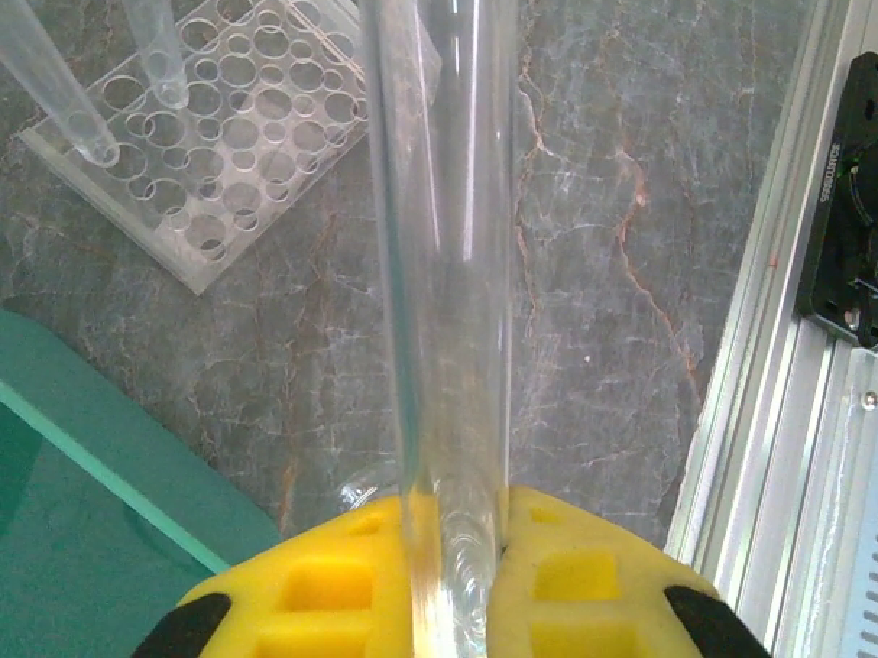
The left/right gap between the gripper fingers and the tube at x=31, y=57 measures 13 centimeters left.
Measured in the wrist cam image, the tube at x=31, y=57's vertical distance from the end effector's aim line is 7 centimeters up.
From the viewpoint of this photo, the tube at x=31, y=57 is 17 centimeters away.
